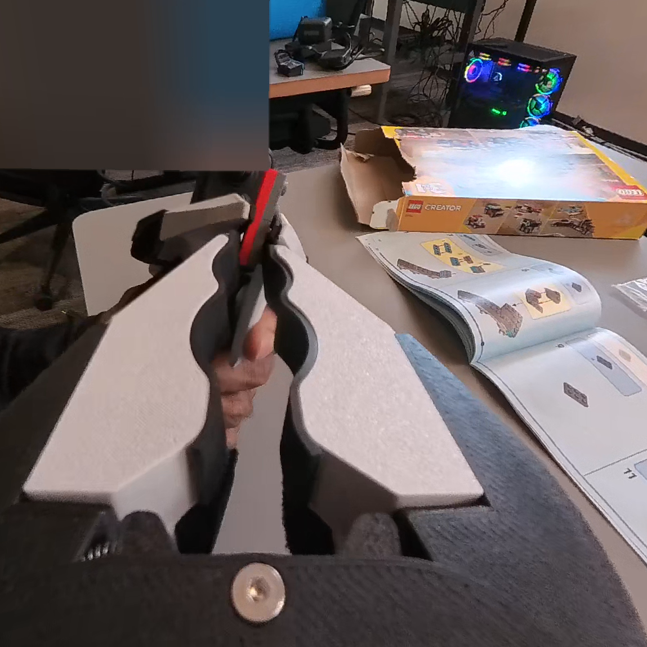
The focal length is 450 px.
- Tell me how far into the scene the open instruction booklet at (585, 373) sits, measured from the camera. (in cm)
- I'd estimate 38.3 cm.
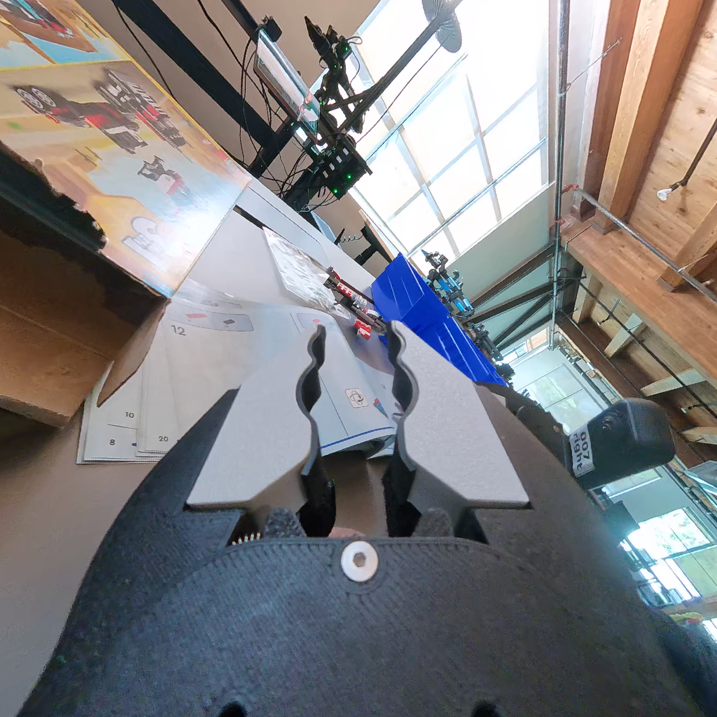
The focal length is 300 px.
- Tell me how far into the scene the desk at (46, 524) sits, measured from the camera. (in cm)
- I'd estimate 9.4 cm.
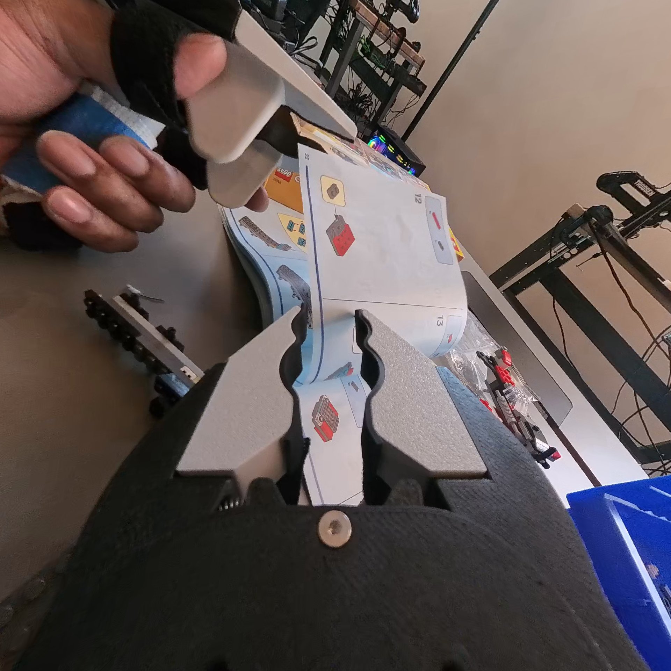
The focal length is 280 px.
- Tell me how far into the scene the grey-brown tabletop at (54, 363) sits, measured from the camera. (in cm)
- I'd estimate 12.8 cm.
